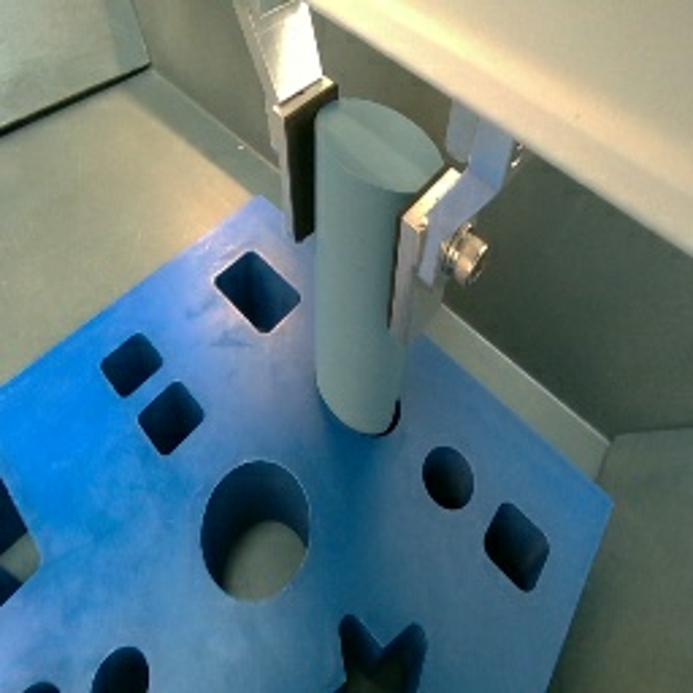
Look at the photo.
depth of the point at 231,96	37.5 centimetres
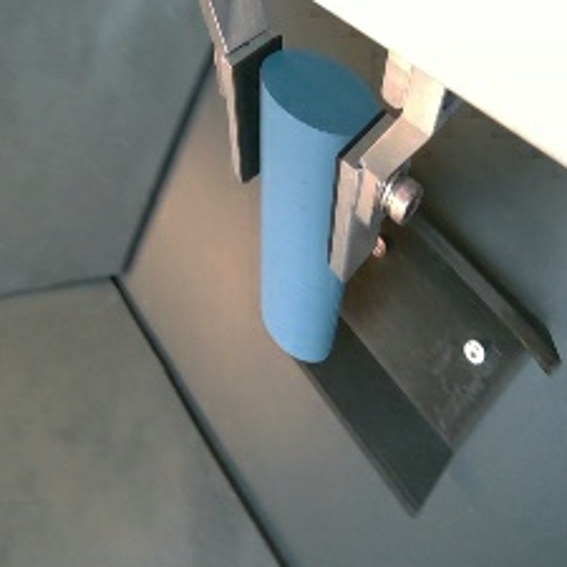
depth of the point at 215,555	30.8 centimetres
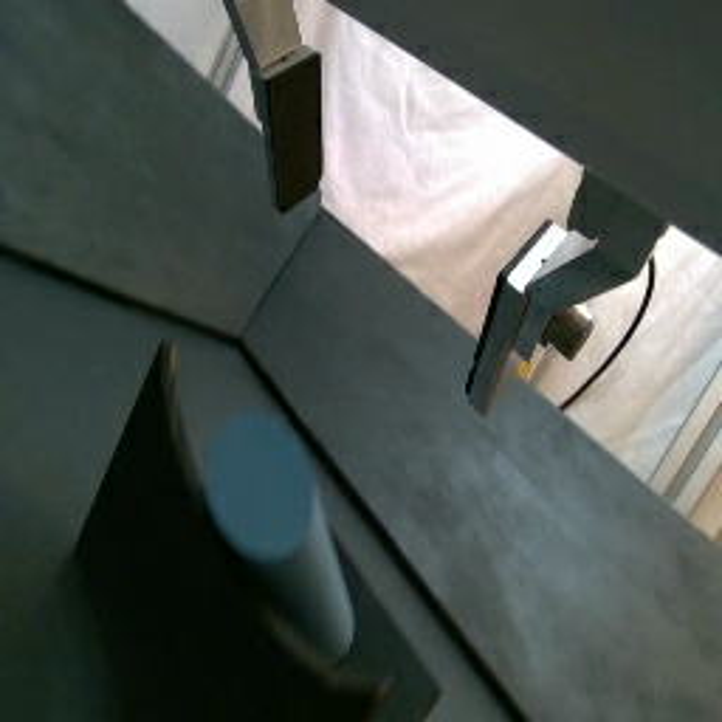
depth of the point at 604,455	39.3 centimetres
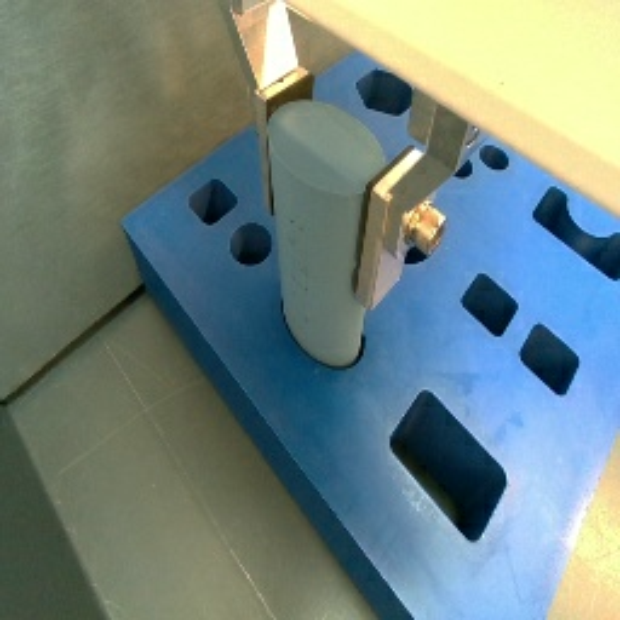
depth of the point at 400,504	14.5 centimetres
